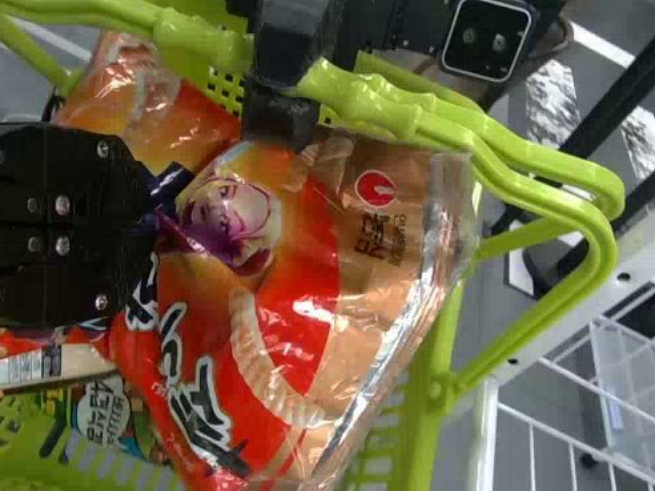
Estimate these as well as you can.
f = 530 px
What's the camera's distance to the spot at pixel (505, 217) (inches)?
about 80.2 in
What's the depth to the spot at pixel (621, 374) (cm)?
about 168.9 cm
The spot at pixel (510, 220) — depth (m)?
about 2.038 m
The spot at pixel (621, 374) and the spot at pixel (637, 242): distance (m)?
about 1.740 m
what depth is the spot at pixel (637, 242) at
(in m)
about 0.211 m
